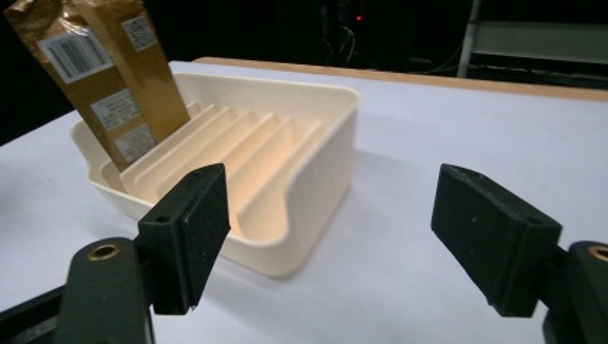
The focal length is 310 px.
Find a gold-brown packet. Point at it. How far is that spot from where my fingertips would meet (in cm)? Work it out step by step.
Where the fingertips would meet: pixel (327, 195), depth ≈ 11.2 cm
Gold-brown packet: pixel (99, 79), depth ≈ 24.0 cm
Ahead = object depth - fingertip depth = 24.0 - 11.2 = 12.8 cm
Right of the fingertips ≈ -16.7 cm
Down from the fingertips ≈ -8.1 cm
Total distance = √(ahead² + right² + down²) = √(12.8² + (-16.7)² + (-8.1)²) = 22.5 cm
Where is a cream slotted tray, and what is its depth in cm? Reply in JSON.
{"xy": [316, 165], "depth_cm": 19.9}
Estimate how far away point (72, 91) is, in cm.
23.1
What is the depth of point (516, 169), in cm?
28.8
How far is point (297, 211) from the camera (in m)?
0.194
